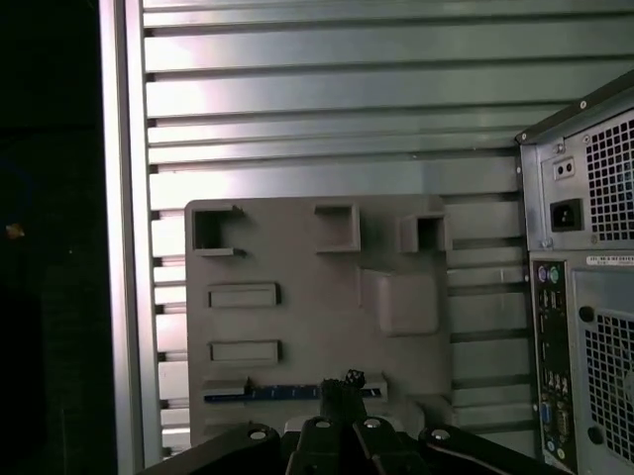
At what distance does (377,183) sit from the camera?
336 mm

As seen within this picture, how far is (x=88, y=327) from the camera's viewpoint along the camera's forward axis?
1.11 meters

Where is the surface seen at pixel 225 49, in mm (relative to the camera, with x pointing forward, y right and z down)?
(338, -78, -167)

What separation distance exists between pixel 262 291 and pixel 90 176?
1.04 meters

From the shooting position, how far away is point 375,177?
1.103 ft

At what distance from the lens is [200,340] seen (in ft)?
1.06

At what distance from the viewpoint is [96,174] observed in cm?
112.4

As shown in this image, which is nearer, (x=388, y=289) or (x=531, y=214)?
(x=388, y=289)

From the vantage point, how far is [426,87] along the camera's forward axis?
34.1 cm

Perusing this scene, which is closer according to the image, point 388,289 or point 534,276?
point 388,289

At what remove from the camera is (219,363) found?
12.21 inches

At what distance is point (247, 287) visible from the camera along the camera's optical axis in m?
0.31

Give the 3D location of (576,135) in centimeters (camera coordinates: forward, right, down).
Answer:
(28.4, 19.0, -7.9)

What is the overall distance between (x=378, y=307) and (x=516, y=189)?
0.22 metres

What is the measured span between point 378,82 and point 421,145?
0.07 metres

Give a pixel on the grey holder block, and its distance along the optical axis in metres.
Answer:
[297, 258], 0.325 metres

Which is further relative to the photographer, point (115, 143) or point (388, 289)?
point (115, 143)

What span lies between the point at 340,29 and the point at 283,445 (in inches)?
13.27
